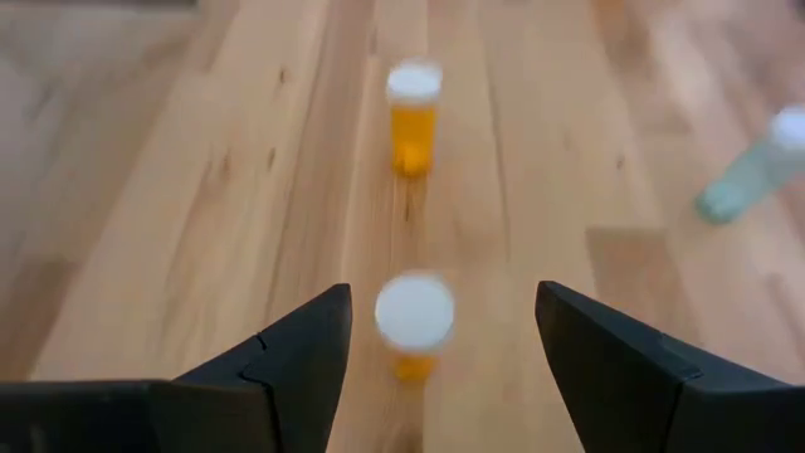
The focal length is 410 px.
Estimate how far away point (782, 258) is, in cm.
21.8
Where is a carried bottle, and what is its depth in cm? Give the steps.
Pixel: (761, 170)
Opposite edges: (744, 153), (779, 186)
Size in pixels = √((779 - 744)² + (186 - 153)²) = 48 px
Actual size ≈ 2.3 cm
Depth = focal length × actual size / size in pixels = 410 × 2.3 / 48 = 19.6 cm
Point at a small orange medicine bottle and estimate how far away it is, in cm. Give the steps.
Pixel: (415, 76)
Opposite edges: (391, 115), (435, 120)
Size in pixels = √((435 - 391)² + (120 - 115)²) = 44 px
Actual size ≈ 2.3 cm
Depth = focal length × actual size / size in pixels = 410 × 2.3 / 44 = 21.4 cm
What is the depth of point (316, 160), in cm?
24.8
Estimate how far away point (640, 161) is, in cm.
25.3
